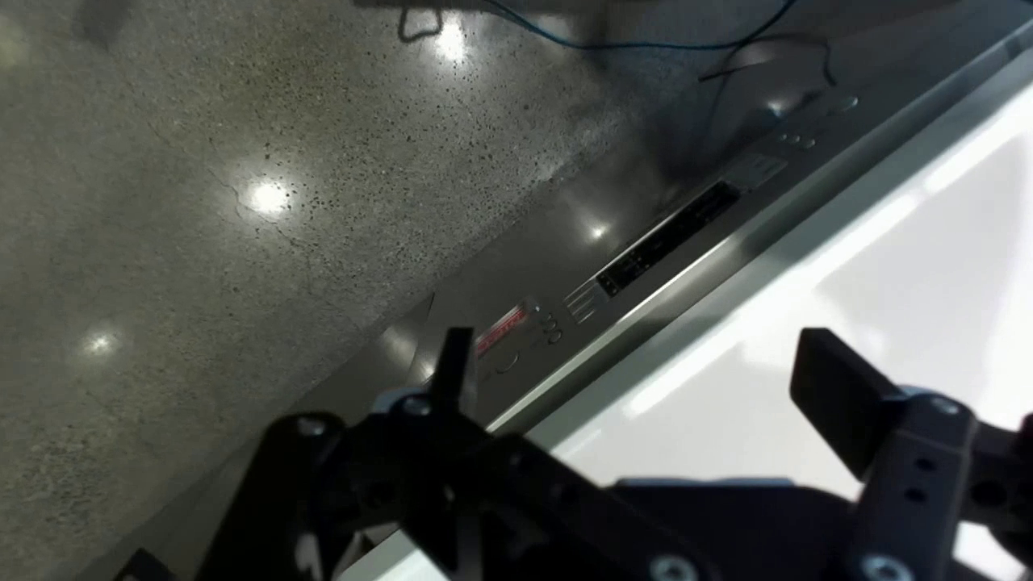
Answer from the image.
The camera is 0.31 metres above the table.
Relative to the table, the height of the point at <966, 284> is 0.00 metres.
